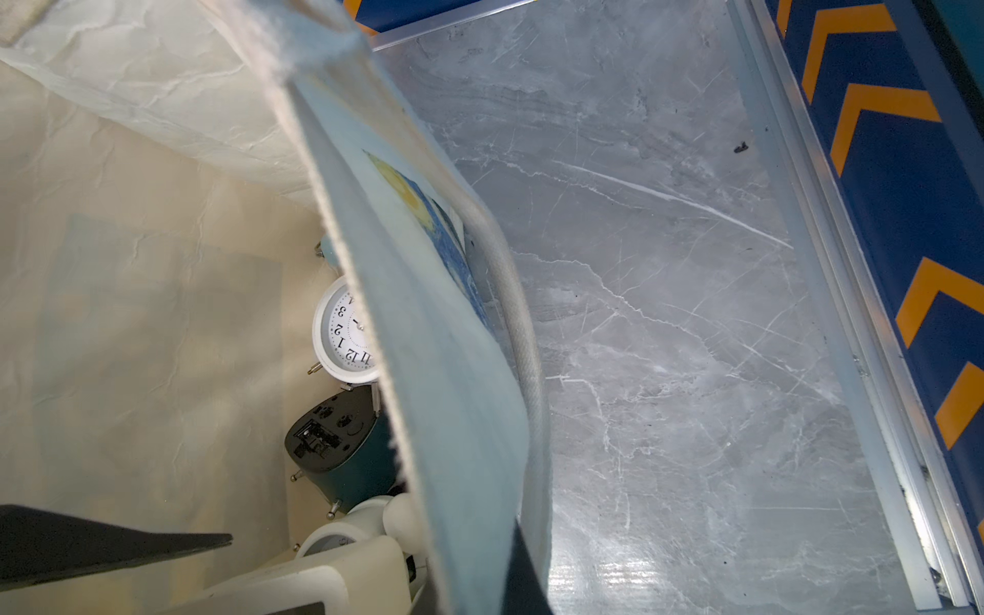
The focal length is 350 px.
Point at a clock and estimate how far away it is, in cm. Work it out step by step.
Location: (343, 351)
Edge pixels: (326, 290), (353, 383)
Apparent size = sqrt((353 - 326)**2 + (383 - 290)**2) = 97 px
Physical size ~ 7.7 cm
Depth = focal length * physical size / apparent size = 350 * 7.7 / 97 = 27.8 cm
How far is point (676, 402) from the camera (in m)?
0.31
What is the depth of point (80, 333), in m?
0.21
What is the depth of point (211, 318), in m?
0.28
